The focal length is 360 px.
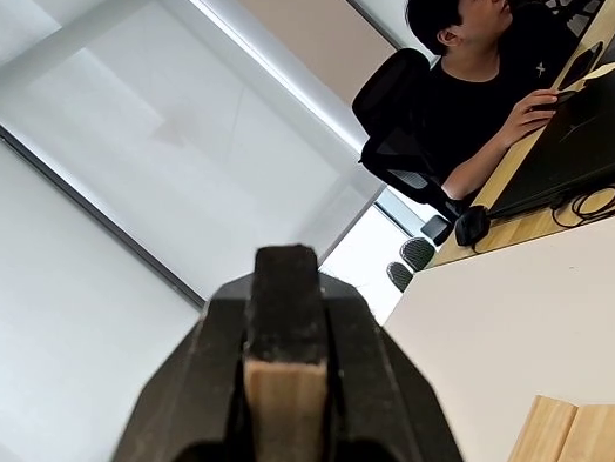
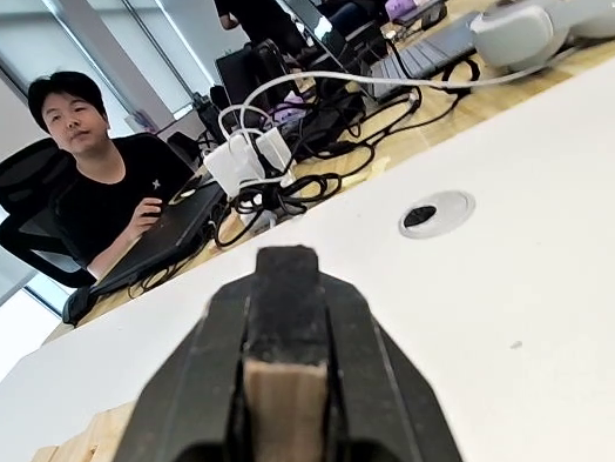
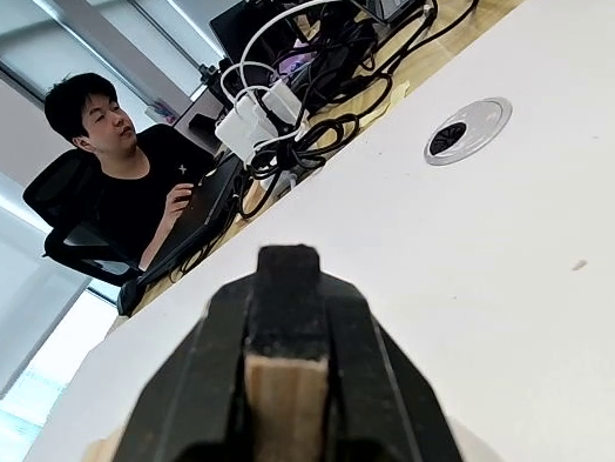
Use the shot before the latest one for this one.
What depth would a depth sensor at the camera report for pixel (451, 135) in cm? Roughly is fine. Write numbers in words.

forty-one centimetres

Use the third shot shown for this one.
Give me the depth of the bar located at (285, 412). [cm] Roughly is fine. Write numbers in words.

six centimetres

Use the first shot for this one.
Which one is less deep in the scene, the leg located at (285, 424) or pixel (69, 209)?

the leg located at (285, 424)

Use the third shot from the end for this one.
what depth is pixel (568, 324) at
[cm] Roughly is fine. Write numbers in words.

thirty-six centimetres

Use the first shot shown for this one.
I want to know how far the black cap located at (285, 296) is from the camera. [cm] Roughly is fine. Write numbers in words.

seven centimetres

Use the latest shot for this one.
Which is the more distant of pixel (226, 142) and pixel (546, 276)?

pixel (226, 142)

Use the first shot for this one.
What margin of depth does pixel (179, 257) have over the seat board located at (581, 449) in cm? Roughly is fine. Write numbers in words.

one hundred thirty centimetres

